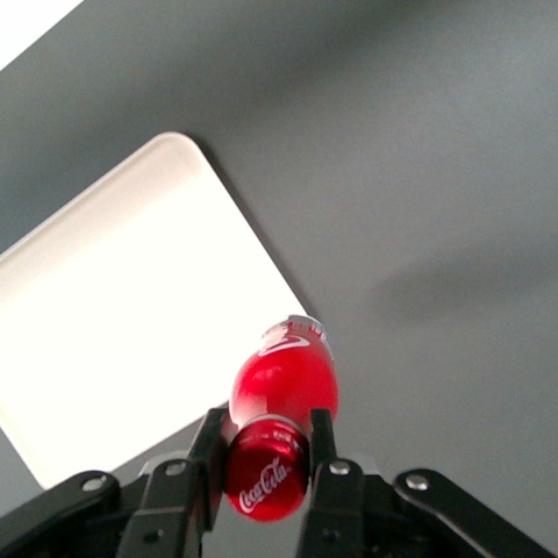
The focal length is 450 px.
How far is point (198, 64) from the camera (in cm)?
44.3
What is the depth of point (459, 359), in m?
0.445
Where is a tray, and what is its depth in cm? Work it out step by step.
Pixel: (113, 314)
Endpoints: (51, 217), (191, 421)
Apparent size = sqrt((191 - 51)^2 + (421 - 217)^2) = 247 px
Real size ≈ 26.7 cm
Depth = focal length * real size / apparent size = 450 * 26.7 / 247 = 48.6 cm
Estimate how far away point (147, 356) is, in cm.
48.3
